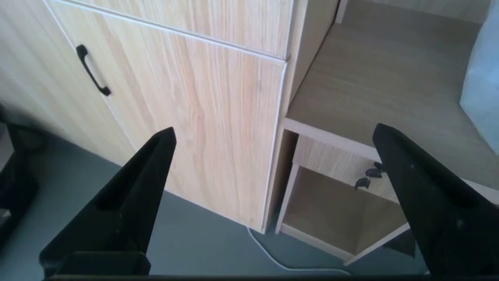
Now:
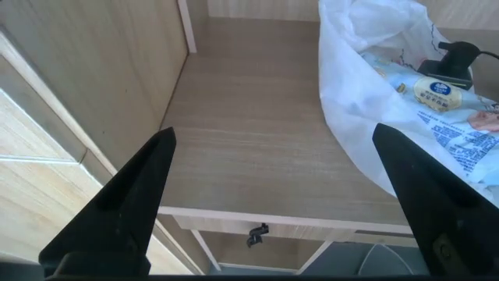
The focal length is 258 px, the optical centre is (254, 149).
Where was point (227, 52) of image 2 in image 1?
[368, 29]
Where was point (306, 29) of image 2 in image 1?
[450, 24]
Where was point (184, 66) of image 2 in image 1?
[330, 31]
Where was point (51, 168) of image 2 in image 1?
[258, 64]
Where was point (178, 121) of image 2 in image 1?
[320, 69]
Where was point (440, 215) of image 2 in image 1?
on the gripper
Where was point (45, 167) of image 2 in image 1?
[255, 61]
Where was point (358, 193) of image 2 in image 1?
[482, 164]
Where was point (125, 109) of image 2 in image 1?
[309, 40]
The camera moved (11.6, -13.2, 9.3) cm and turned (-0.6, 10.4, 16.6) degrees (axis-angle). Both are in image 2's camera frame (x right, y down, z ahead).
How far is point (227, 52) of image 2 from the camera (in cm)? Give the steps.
Match in image 1: (368, 29)
Lens distortion: small
With the camera's turn undone = (368, 29) rotated by (0.6, -10.4, -16.6) degrees = (280, 12)
Parallax in x = 280 − 227 = 53 px
Pixels from centre = 280 − 254 = 26 px
Depth = (focal length × move right − pixels from centre × move ahead) / parallax = (258 × 11.6 − 26 × 9.3) / 53 = (2992.8 − 241.8) / 53 = 2751 / 53 = 51.9 cm
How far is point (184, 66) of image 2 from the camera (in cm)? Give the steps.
Match in image 1: (330, 31)
Lens distortion: small
With the camera's turn undone = (330, 31) rotated by (0.6, -10.4, -16.6) degrees = (246, 21)
Parallax in x = 246 − 184 = 62 px
Pixels from centre = 246 − 254 = -8 px
Depth = (focal length × move right − pixels from centre × move ahead) / parallax = (258 × 11.6 − (-8) × 9.3) / 62 = (2992.8 − (-74.4)) / 62 = 3067.2 / 62 = 49.5 cm
